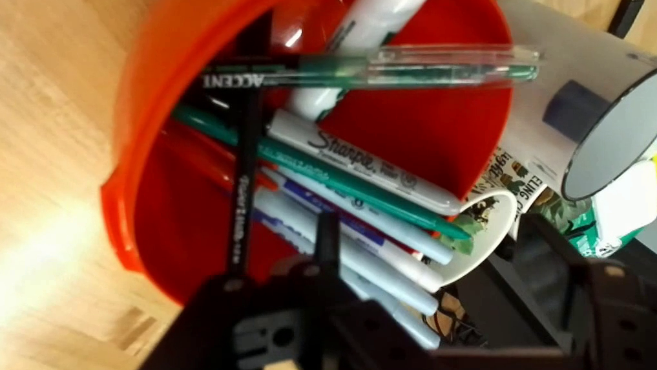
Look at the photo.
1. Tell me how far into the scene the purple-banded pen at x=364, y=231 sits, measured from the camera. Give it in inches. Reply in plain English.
Relative to the camera, the purple-banded pen at x=364, y=231 sits at a depth of 6.7 inches.
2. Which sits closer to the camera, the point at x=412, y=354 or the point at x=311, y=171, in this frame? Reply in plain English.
Measured from the camera, the closer of the point at x=412, y=354 and the point at x=311, y=171 is the point at x=412, y=354.
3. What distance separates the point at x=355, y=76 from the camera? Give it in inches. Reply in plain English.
Seen from the camera, the point at x=355, y=76 lies at a depth of 5.7 inches.
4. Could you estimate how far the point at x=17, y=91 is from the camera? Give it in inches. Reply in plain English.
The distance between the camera and the point at x=17, y=91 comes out to 6.7 inches.
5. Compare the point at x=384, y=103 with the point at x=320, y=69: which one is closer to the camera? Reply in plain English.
Between the point at x=384, y=103 and the point at x=320, y=69, the one more in the foreground is the point at x=320, y=69.
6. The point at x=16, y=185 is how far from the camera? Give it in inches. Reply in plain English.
The camera sees the point at x=16, y=185 at a depth of 7.5 inches.
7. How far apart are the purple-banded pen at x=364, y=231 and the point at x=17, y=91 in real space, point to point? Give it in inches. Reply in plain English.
The direct distance between the purple-banded pen at x=364, y=231 and the point at x=17, y=91 works out to 5.1 inches.
